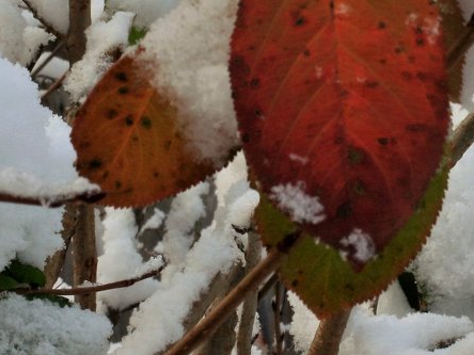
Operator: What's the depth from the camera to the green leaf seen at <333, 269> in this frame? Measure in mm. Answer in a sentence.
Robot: The green leaf seen at <333, 269> appears at a camera distance of 267 mm.
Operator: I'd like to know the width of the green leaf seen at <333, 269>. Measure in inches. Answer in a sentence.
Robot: Edge to edge, the green leaf seen at <333, 269> spans 1.4 in.
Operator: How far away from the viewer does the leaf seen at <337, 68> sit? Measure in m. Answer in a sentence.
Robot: In camera coordinates, the leaf seen at <337, 68> has a depth of 0.213 m.
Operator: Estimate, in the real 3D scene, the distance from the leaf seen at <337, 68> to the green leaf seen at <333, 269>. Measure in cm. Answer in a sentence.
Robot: A straight line from the leaf seen at <337, 68> to the green leaf seen at <333, 269> would be 7.1 cm long.
